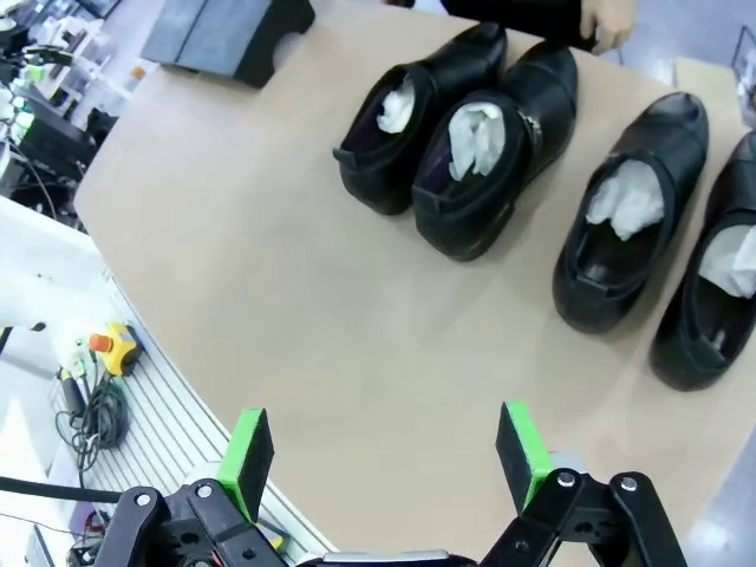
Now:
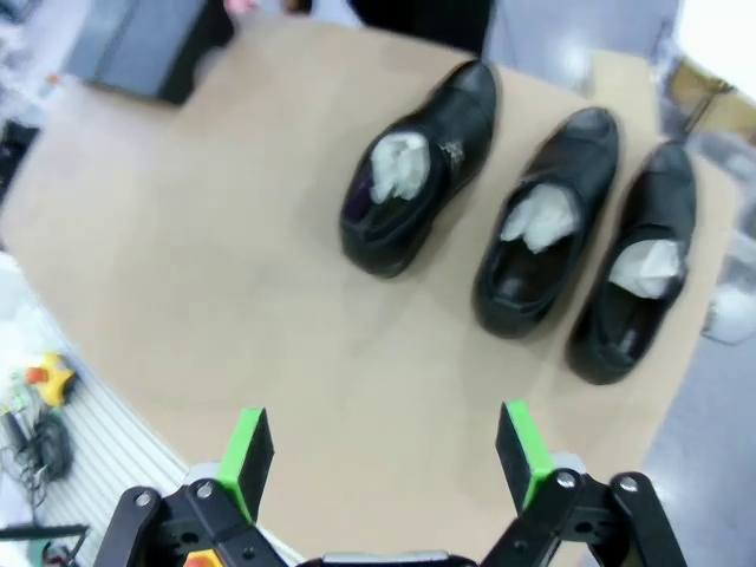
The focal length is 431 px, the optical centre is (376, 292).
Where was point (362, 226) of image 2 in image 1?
[436, 195]
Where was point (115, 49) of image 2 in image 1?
[195, 33]
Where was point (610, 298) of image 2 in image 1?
[700, 293]
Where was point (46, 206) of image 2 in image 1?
[122, 184]
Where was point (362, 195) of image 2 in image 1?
[439, 170]
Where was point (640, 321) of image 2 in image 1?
[731, 324]
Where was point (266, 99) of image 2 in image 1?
[346, 82]
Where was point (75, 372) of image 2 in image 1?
[140, 344]
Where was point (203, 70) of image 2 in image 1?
[283, 54]
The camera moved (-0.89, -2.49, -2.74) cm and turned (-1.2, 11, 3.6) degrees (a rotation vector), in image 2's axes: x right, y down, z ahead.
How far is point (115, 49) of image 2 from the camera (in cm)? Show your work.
In image 1: (195, 33)
Lens distortion: too large to triangulate
Depth ≈ 56.8 cm
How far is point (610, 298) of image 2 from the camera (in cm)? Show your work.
In image 1: (700, 293)
Lens distortion: too large to triangulate
Depth ≈ 34.6 cm
